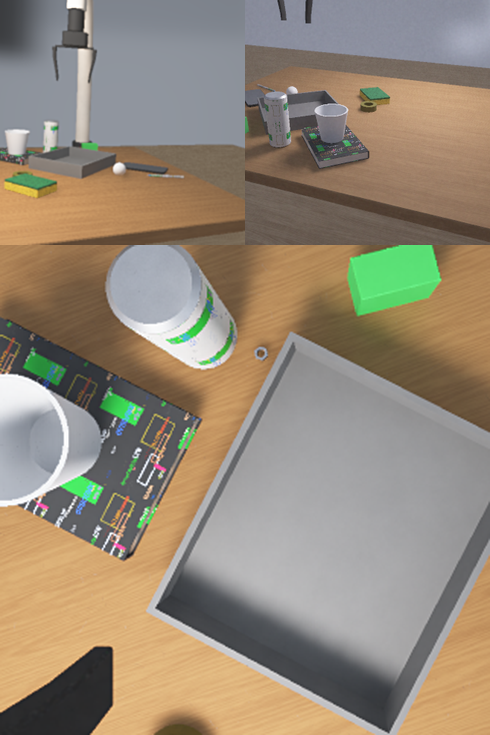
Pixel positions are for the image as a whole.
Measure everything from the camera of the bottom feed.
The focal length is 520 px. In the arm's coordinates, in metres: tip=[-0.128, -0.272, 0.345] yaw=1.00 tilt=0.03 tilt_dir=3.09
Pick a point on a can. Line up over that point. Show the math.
Can: at (171, 303)
Going straight down, the gripper lands at: (316, 521)
Error right in the picture ≈ -0.079 m
Error up in the picture ≈ 0.136 m
Picture right, in the arm's axes = (cos(yaw), sin(yaw)) = (cos(1.00), sin(1.00)) = (0.540, 0.841)
Picture up, in the arm's axes = (-sin(yaw), cos(yaw)) = (-0.841, 0.540)
Move = error right × picture right + error up × picture up = -0.079 × (0.540, 0.841) + 0.136 × (-0.841, 0.540) = (-0.157, 0.007) m
New position = tip + move = (-0.128, -0.272) + (-0.157, 0.007) = (-0.285, -0.265) m
Length of the move = √((-0.157)² + 0.007²) = 0.157 m
Lined up before the move (within 0.02 m)? 0.157 ≥ 0.02, so no
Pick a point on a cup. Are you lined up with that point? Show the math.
Cup: at (14, 440)
Going straight down, the gripper lands at: (316, 521)
Error right in the picture ≈ -0.221 m
Error up in the picture ≈ 0.063 m
Picture right, in the arm's axes = (cos(yaw), sin(yaw)) = (cos(1.00), sin(1.00)) = (0.540, 0.841)
Picture up, in the arm's axes = (-sin(yaw), cos(yaw)) = (-0.841, 0.540)
Move = error right × picture right + error up × picture up = -0.221 × (0.540, 0.841) + 0.063 × (-0.841, 0.540) = (-0.172, -0.152) m
New position = tip + move = (-0.128, -0.272) + (-0.172, -0.152) = (-0.300, -0.424) m
Length of the move = √((-0.172)² + (-0.152)²) = 0.230 m
Lined up (within 0.02 m)? 0.230 ≥ 0.02, so no
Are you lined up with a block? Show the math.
Block: at (393, 276)
Going straight down, the gripper lands at: (316, 521)
Error right in the picture ≈ 0.054 m
Error up in the picture ≈ 0.179 m
Picture right, in the arm's axes = (cos(yaw), sin(yaw)) = (cos(1.00), sin(1.00)) = (0.540, 0.841)
Picture up, in the arm's axes = (-sin(yaw), cos(yaw)) = (-0.841, 0.540)
Move = error right × picture right + error up × picture up = 0.054 × (0.540, 0.841) + 0.179 × (-0.841, 0.540) = (-0.121, 0.142) m
New position = tip + move = (-0.128, -0.272) + (-0.121, 0.142) = (-0.249, -0.130) m
Length of the move = √((-0.121)² + 0.142²) = 0.187 m
Lined up (within 0.02 m)? 0.187 ≥ 0.02, so no
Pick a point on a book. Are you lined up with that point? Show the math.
Book: at (122, 420)
Going straight down, the gripper lands at: (316, 521)
Error right in the picture ≈ -0.149 m
Error up in the picture ≈ 0.078 m
Picture right, in the arm's axes = (cos(yaw), sin(yaw)) = (cos(1.00), sin(1.00)) = (0.540, 0.841)
Picture up, in the arm's axes = (-sin(yaw), cos(yaw)) = (-0.841, 0.540)
Move = error right × picture right + error up × picture up = -0.149 × (0.540, 0.841) + 0.078 × (-0.841, 0.540) = (-0.146, -0.083) m
New position = tip + move = (-0.128, -0.272) + (-0.146, -0.083) = (-0.274, -0.355) m
Length of the move = √((-0.146)² + (-0.083)²) = 0.168 m
Lined up (within 0.02 m)? 0.168 ≥ 0.02, so no
